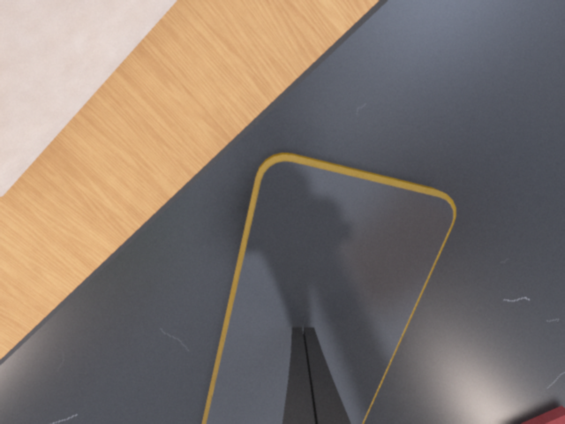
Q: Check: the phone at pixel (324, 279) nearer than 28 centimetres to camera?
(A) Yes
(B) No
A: (A) Yes
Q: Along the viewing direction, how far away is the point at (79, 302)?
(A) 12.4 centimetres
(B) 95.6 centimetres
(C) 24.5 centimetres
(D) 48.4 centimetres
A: (A) 12.4 centimetres
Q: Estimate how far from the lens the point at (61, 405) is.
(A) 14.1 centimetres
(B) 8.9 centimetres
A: (A) 14.1 centimetres
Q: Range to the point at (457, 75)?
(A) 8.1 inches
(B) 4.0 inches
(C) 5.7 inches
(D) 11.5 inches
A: (B) 4.0 inches
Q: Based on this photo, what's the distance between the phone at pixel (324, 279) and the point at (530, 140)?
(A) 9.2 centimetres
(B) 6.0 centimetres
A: (A) 9.2 centimetres
